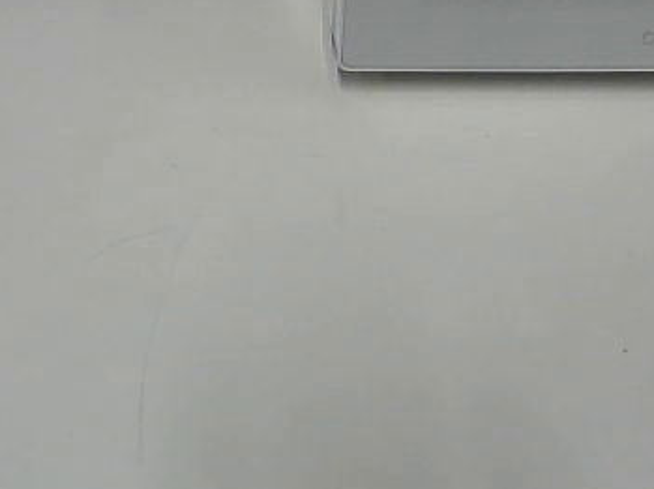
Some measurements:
Quick one: pixel (137, 431) or pixel (355, 59), which is farther out from the camera?
Answer: pixel (355, 59)
Roughly how far is pixel (411, 456) from pixel (137, 431) in the actual scene in cm? Roughly is fine. Number only.
Answer: 12
From pixel (355, 59), how far is pixel (145, 248) in cm? Roughly is fine. Number only.
Answer: 16
Is pixel (411, 456) nearer the camera than pixel (330, 147), or is it the reverse?
Answer: pixel (411, 456)
Please tell me the depth of pixel (171, 109) as seen from the camera. (Unit: cm) Roughly is fine. Number only.
Answer: 52
Please report the distance between the lens and pixel (523, 87). (Unit: cm) Roughly is fine. Number only.
Answer: 55
